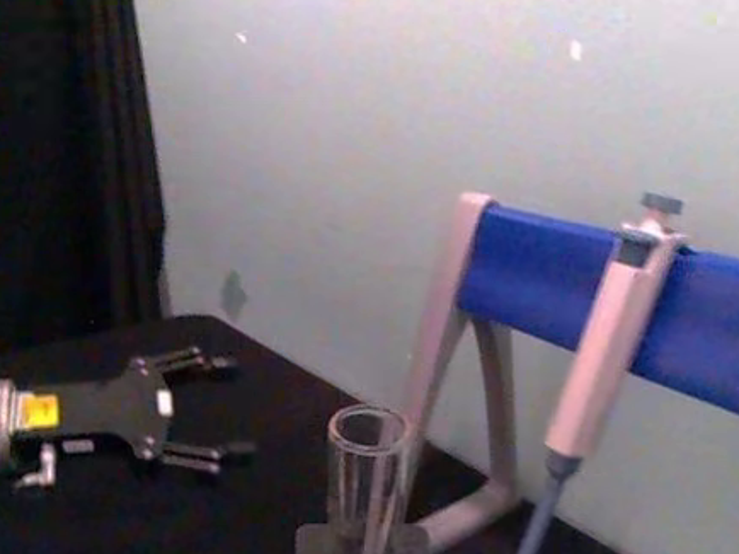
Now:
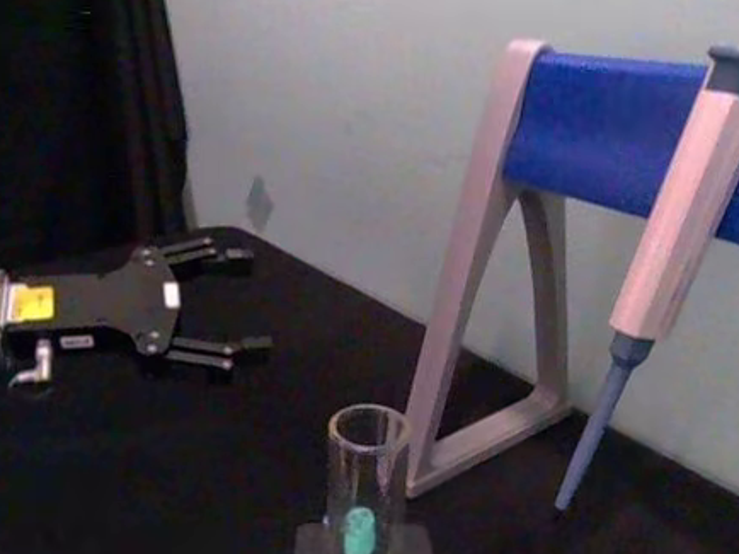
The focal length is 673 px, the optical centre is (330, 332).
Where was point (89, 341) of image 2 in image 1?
[89, 446]
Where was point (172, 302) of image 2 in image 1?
[165, 409]
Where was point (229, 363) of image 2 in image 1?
[216, 467]
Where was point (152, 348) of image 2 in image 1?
[147, 453]
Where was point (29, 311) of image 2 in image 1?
[36, 418]
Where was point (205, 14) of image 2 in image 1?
[187, 123]
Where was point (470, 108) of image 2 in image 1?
[429, 229]
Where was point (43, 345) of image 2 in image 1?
[47, 449]
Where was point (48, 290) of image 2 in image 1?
[53, 399]
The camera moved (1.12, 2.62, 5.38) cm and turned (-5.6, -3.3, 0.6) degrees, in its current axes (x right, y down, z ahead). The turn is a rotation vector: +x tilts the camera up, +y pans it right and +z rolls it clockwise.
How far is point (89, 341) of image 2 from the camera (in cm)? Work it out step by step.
In image 1: (89, 446)
Lens distortion: small
Without the rotation = (89, 446) rotated by (5.6, 3.3, -0.6) degrees = (135, 380)
Shift in x = 135 - 89 = 46 px
Pixels from centre = 135 - 330 = -195 px
Depth = (focal length * move right - pixels from centre * move ahead) / shift = (673 * 1.12 - (-195) * 5.38) / 46 = (753.76 - (-1049.1)) / 46 = 1802.86 / 46 = 39.2 cm
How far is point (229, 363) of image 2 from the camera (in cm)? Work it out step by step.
In image 1: (216, 467)
Lens distortion: small
Without the rotation = (216, 467) rotated by (5.6, 3.3, -0.6) degrees = (258, 400)
Shift in y = 400 - 363 = 37 px
Pixels from centre = 400 - 332 = 68 px
Depth = (focal length * move down - pixels from centre * move ahead) / shift = (673 * 2.62 - 68 * 5.38) / 37 = (1763.26 - 365.84) / 37 = 1397.42 / 37 = 37.8 cm
